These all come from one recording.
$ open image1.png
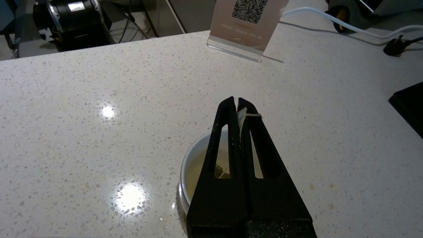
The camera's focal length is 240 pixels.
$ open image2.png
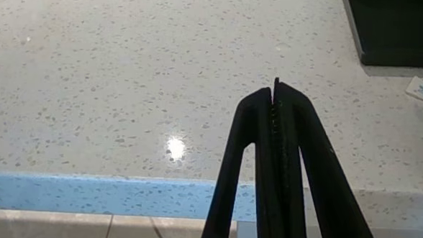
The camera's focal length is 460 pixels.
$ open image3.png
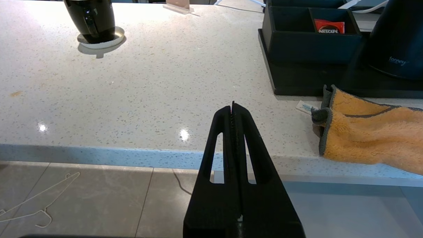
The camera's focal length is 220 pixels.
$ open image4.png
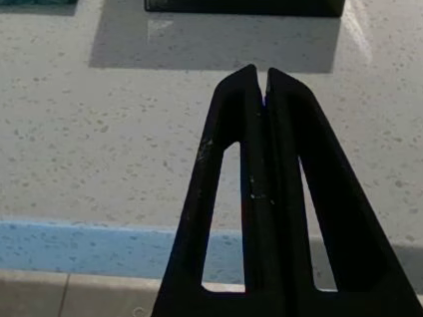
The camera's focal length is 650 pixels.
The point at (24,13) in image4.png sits 40.9 cm from the camera.
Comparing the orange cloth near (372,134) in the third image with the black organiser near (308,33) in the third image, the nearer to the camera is the orange cloth.
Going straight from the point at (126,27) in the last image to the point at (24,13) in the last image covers 6.7 cm.
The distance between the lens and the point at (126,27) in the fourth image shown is 40.4 cm.
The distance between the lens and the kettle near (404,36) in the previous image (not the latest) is 37.8 cm.
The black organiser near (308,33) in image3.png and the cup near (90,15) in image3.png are 42.5 cm apart.
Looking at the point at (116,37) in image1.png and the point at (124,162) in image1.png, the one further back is the point at (116,37) in image1.png.
